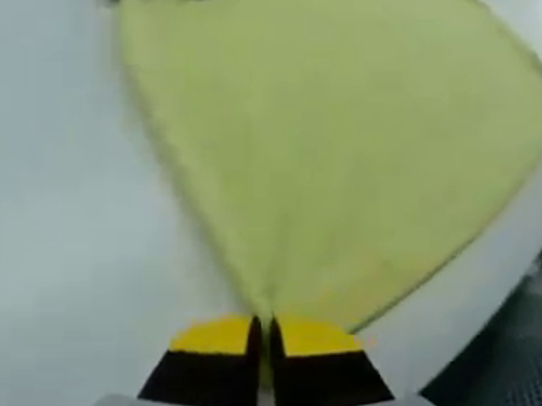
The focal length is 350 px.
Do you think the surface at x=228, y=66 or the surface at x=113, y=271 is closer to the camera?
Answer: the surface at x=113, y=271
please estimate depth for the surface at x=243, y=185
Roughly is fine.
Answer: 148 millimeters
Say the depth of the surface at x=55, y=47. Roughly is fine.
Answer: 161 millimeters
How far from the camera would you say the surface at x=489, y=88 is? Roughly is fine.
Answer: 219 millimeters
